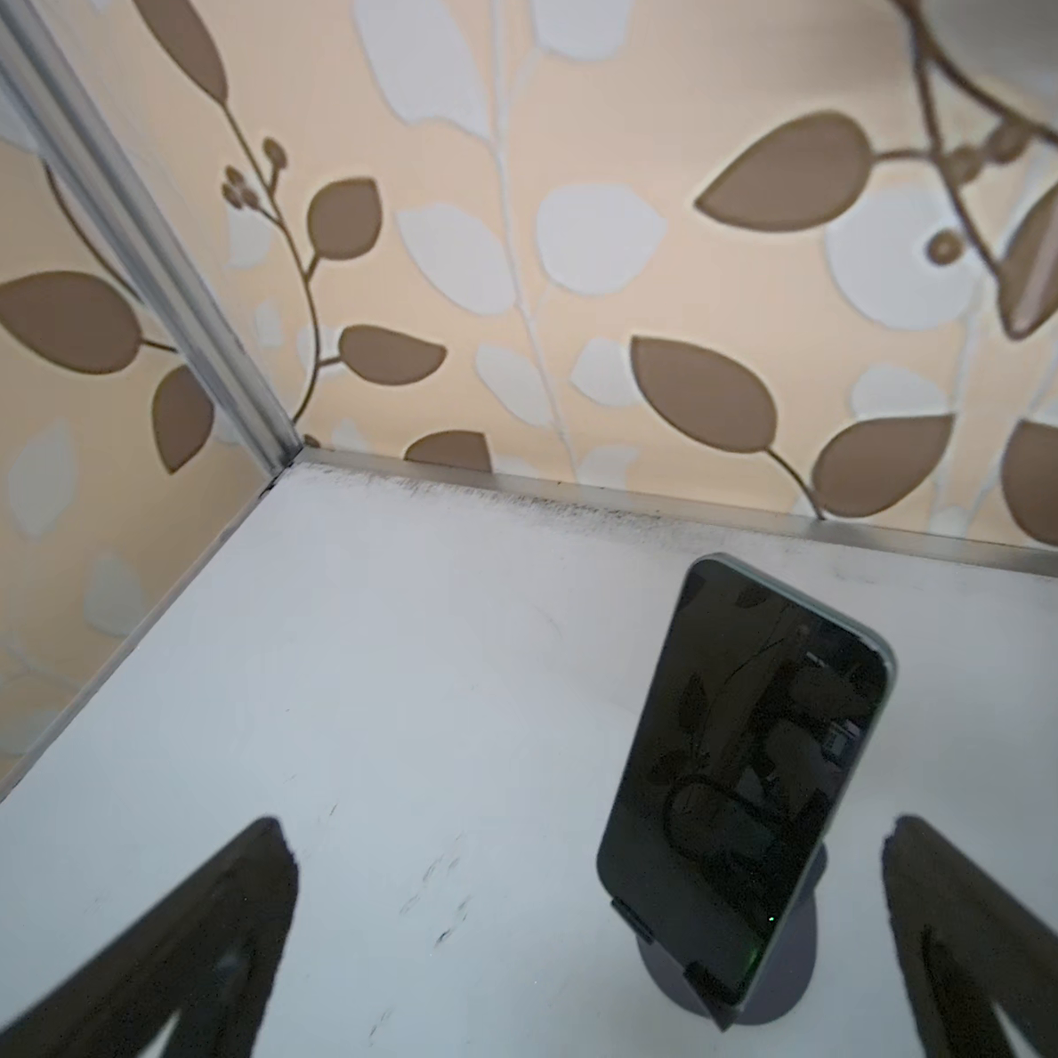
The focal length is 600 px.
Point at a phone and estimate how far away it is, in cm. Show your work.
Location: (772, 682)
Endpoints: (630, 749), (822, 836)
Apparent size = sqrt((822 - 630)^2 + (836 - 749)^2) = 211 px
True size: about 7.1 cm
Depth = focal length * true size / apparent size = 600 * 7.1 / 211 = 20.2 cm
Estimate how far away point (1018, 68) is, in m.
0.245
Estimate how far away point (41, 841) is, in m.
0.360
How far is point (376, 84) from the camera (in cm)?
33.7
